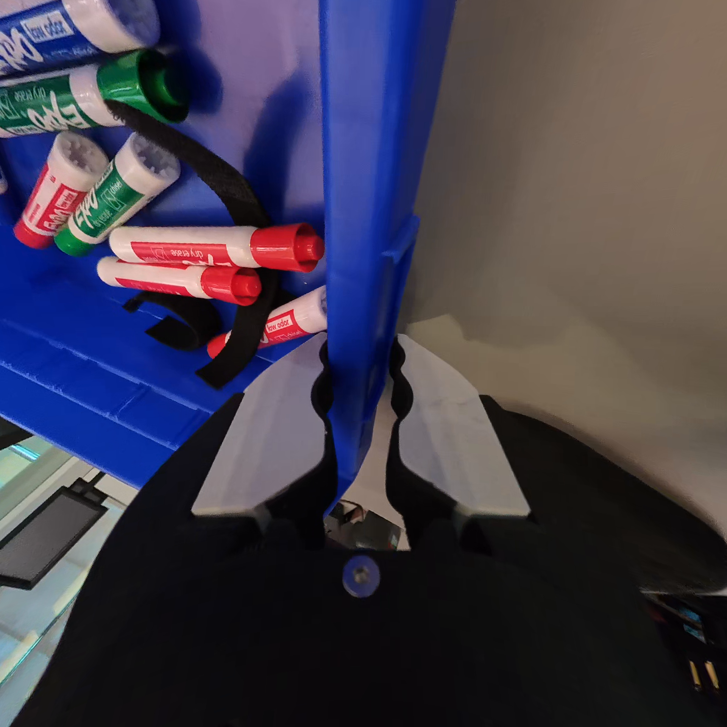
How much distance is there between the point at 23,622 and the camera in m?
3.234

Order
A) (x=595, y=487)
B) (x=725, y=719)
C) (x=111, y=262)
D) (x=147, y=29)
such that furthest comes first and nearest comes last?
1. (x=111, y=262)
2. (x=595, y=487)
3. (x=147, y=29)
4. (x=725, y=719)

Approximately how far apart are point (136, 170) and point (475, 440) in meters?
0.158

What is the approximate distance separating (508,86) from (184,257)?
5.32 inches

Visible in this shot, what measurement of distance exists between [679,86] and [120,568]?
150mm

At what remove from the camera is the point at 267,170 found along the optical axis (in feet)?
0.393

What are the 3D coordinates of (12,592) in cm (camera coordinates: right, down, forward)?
(-383.8, 250.4, 333.6)

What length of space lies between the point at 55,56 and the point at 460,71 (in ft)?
0.434

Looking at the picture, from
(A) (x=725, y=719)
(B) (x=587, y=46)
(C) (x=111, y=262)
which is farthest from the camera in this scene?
(C) (x=111, y=262)

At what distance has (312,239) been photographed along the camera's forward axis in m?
0.114

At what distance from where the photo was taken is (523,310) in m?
0.120

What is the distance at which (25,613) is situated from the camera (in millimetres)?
3275

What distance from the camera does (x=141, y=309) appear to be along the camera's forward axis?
8.97 inches

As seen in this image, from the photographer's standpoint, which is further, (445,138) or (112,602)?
(445,138)

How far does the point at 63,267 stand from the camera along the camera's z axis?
230 mm

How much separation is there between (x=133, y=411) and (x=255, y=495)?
0.164 meters

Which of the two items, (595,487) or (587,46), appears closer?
(587,46)

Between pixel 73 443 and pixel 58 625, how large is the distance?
17.050 feet

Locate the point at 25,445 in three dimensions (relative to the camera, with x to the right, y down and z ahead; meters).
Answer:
(-4.128, 1.007, 3.730)

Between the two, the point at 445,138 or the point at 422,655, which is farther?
the point at 445,138

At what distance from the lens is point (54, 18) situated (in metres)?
0.091

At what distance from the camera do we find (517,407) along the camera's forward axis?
15.7 centimetres

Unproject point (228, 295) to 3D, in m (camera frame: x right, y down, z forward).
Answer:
(-0.061, -0.031, 0.138)
